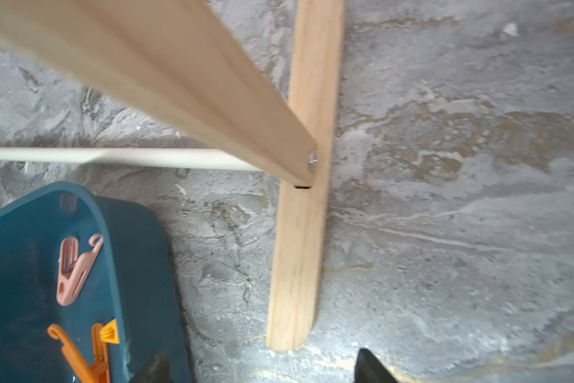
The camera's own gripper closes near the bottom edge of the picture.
- Give the lateral move that would center the gripper on the white dowel. [cm] Return JSON. Use signs: + is right.
- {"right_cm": -8.8}
- Which way should I jog the tool to line it up with the orange clothespin at [93, 374], left or right? Return JSON.
- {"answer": "left"}
- Depth reading at the pink clothespin at [74, 265]? [cm] Return JSON.
- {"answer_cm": 26.3}
- How far left/right must the TCP travel to sit in line with the pink clothespin at [74, 265]? [cm] Return JSON. Positive means right.
- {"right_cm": -18.4}
- What advance is still needed to bring the fingertips level with the orange clothespin at [93, 374]? [cm] Return JSON.
- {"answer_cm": 8.8}
- what is distance of the white dowel to the camera
[cm] Return JSON.
- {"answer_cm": 22.3}
